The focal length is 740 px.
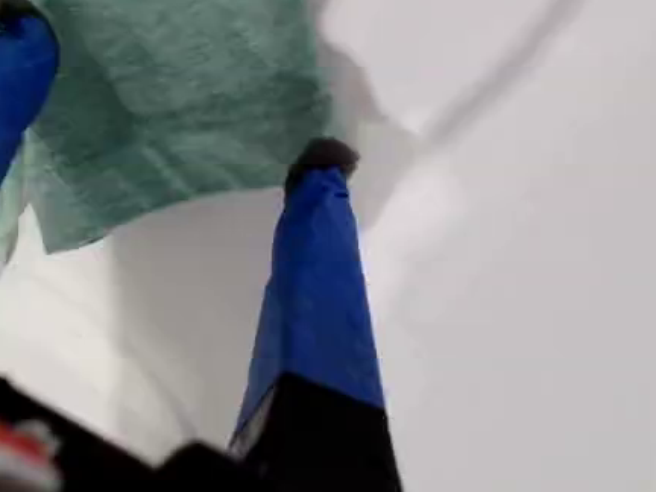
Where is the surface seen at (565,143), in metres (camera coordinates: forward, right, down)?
(0.176, 0.055, -0.024)

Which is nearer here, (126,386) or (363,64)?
(363,64)

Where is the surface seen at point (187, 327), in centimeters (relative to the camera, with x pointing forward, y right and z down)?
(22.0, -4.2, 2.4)

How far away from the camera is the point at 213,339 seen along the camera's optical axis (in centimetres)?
22.0

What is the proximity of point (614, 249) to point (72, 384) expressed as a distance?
6.55 inches

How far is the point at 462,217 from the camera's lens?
0.621 ft

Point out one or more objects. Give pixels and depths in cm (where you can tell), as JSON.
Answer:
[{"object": "table", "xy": [541, 230], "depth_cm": 18.8}, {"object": "tshirt", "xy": [117, 17]}]

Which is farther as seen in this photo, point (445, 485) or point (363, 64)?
point (445, 485)

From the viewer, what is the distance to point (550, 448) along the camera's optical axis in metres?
0.220

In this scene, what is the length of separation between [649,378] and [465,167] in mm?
77

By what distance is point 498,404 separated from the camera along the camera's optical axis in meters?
0.215

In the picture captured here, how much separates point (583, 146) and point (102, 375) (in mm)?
157

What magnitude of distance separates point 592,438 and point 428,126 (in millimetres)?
103

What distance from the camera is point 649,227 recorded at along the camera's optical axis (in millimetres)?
183

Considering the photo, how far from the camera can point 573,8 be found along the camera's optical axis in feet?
0.531

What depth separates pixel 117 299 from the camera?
219mm

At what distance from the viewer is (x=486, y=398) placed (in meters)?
0.215
